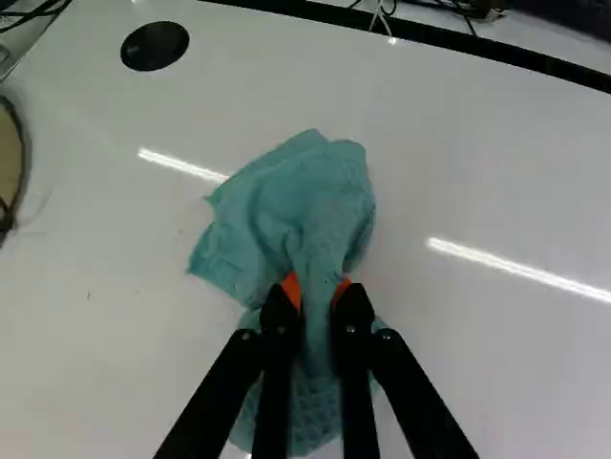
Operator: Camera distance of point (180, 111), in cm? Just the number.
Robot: 26.0
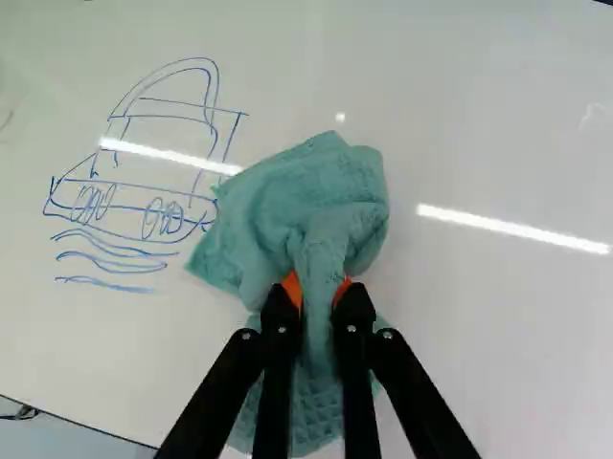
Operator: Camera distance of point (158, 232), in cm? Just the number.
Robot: 21.7
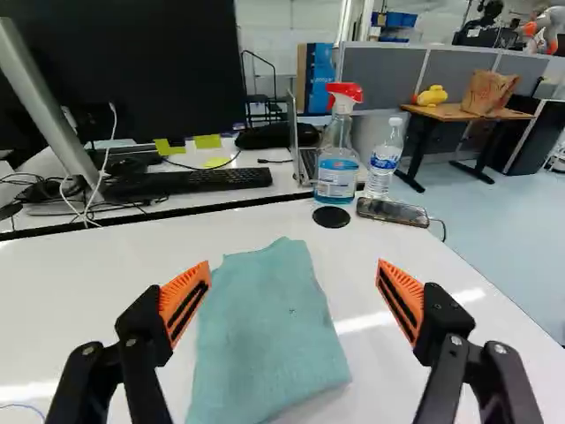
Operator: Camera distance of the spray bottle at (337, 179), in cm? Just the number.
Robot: 50.5
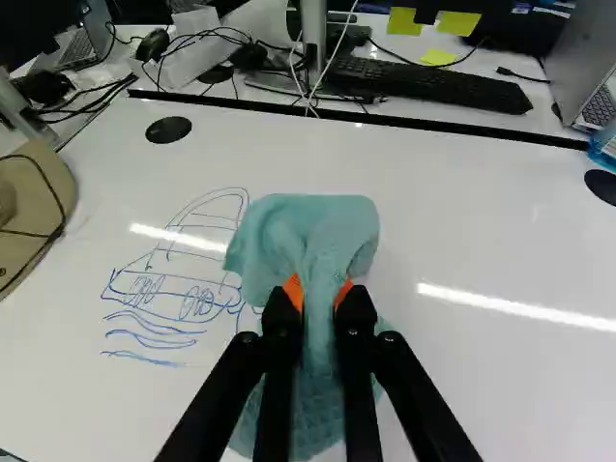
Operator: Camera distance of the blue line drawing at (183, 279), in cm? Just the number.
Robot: 30.7
